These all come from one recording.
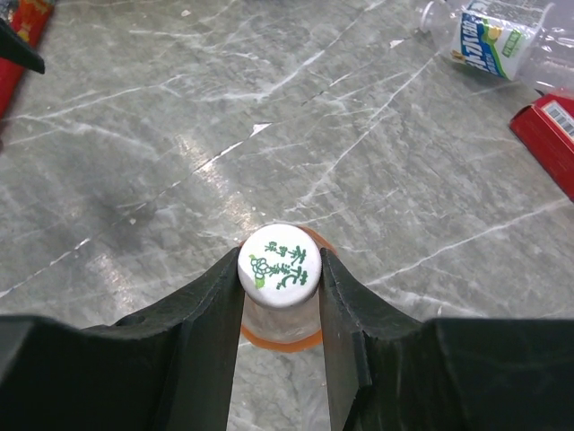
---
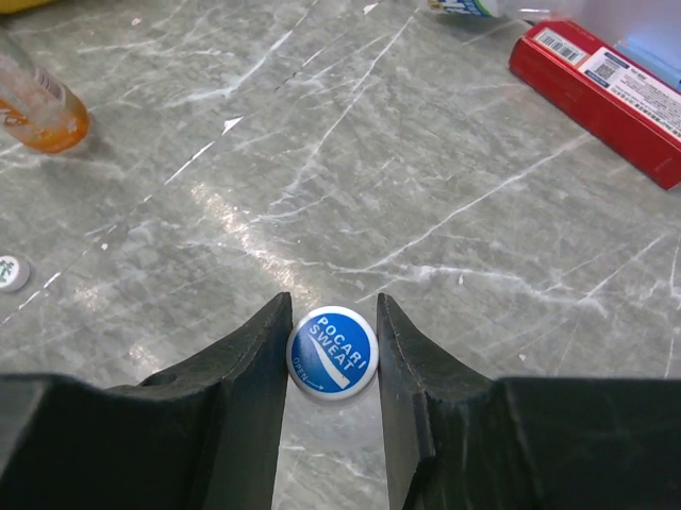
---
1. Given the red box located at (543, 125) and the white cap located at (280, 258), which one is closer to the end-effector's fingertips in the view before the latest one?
white cap
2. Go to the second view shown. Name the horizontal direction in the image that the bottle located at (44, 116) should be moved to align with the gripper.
right
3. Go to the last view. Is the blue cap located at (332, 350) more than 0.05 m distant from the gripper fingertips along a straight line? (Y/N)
N
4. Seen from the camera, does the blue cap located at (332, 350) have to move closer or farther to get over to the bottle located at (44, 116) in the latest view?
farther
